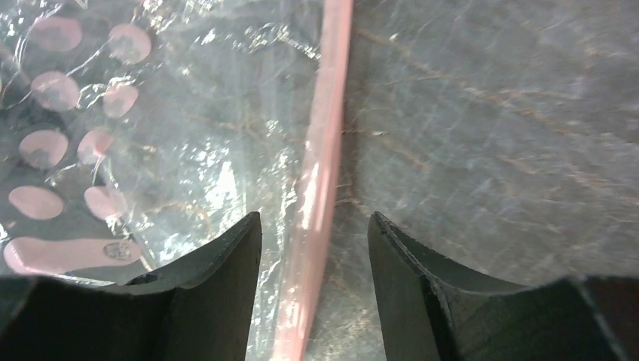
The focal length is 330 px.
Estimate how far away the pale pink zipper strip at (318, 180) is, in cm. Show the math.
Physical size ≈ 2.2 cm
Endpoints: (300, 178), (336, 183)
Size in the image = √((336 − 300)² + (183 − 178)²) = 36 px
Depth = focal length × physical size ÷ size in the image = 330 × 2.2 ÷ 36 = 20.2 cm
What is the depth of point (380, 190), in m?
0.186
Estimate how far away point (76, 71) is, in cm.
24.9
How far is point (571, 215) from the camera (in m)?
0.161
